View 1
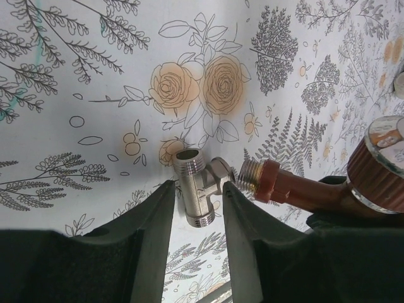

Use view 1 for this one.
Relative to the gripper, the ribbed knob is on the right.
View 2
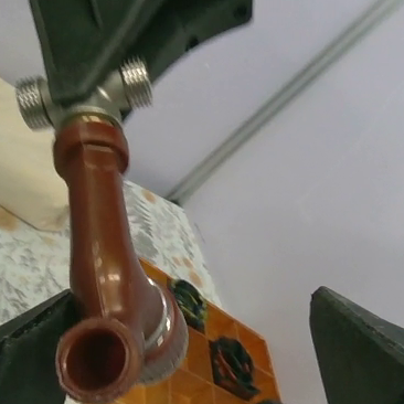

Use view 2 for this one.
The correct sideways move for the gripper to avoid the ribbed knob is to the right.
